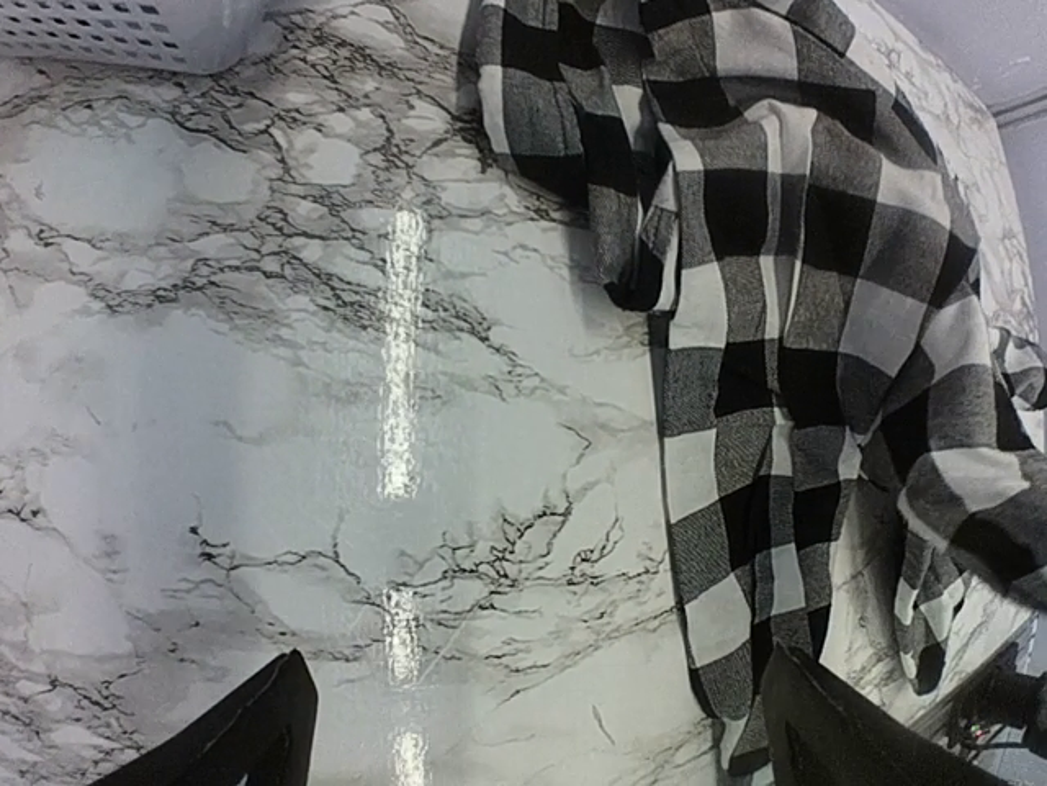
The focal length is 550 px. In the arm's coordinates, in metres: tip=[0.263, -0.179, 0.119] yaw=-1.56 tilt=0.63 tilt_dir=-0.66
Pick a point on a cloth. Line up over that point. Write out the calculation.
Cloth: at (750, 162)
Where the gripper would land: (414, 561)
Error right in the picture ≈ 0.131 m
Error up in the picture ≈ 0.161 m
Picture right, in the arm's axes = (cos(yaw), sin(yaw)) = (cos(-1.56), sin(-1.56)) = (0.011, -1.000)
Picture up, in the arm's axes = (-sin(yaw), cos(yaw)) = (1.000, 0.011)
Move = error right · picture right + error up · picture up = 0.131 · (0.011, -1.000) + 0.161 · (1.000, 0.011) = (0.162, -0.129) m
Target = tip + move = (0.263, -0.179) + (0.162, -0.129) = (0.425, -0.308) m
Distance to move = √(0.162² + (-0.129)²) = 0.207 m
Lined up before moving (within 0.02 m)? 0.207 ≥ 0.02, so no
